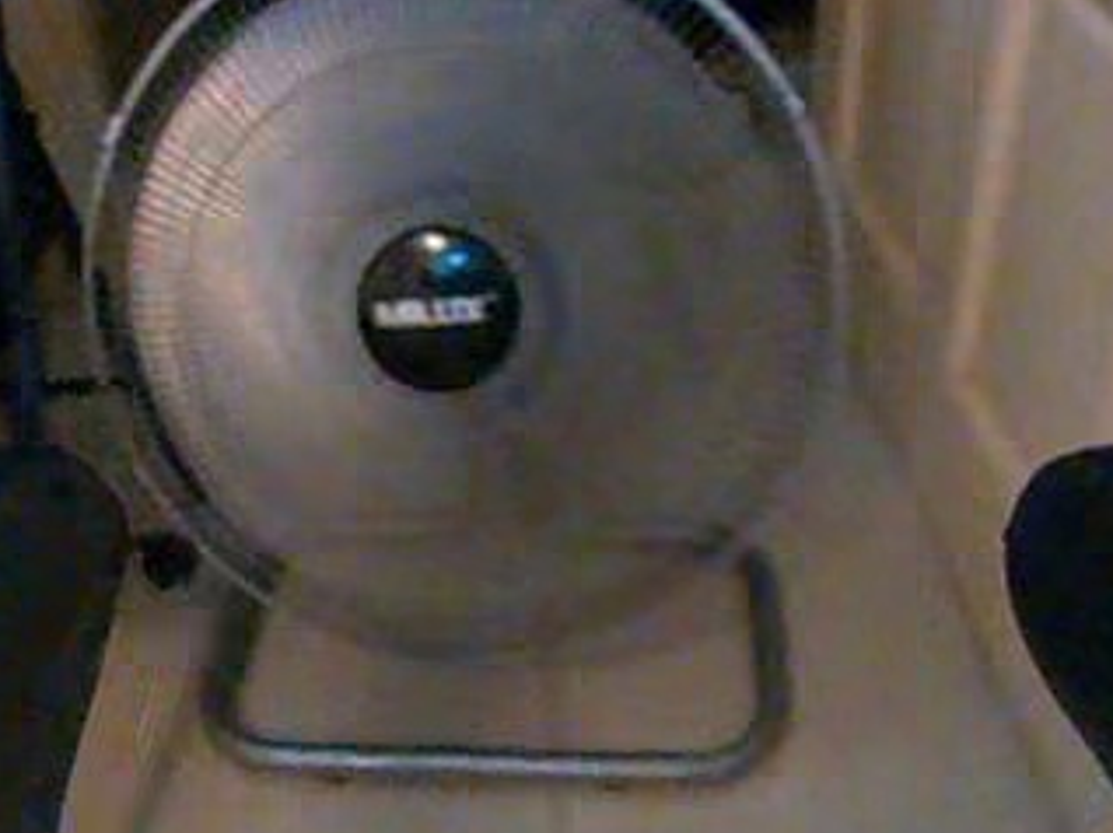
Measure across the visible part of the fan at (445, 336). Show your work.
True span ~ 42.8 cm
Opposite edges: (93, 327), (835, 346)
Apparent span = sqrt((835 - 93)**2 + (346 - 327)**2) = 742 px
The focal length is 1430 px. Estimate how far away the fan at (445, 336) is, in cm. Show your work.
Distance from the camera = focal length * true span / apparent span = 1430 * 42.8 / 742 = 82.5 cm
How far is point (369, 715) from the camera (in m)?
0.958
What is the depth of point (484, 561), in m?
0.816
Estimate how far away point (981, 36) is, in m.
0.868
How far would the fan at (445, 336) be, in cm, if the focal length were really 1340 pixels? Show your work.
Distance from the camera = focal length * true span / apparent span = 1340 * 42.8 / 742 = 77.3 cm
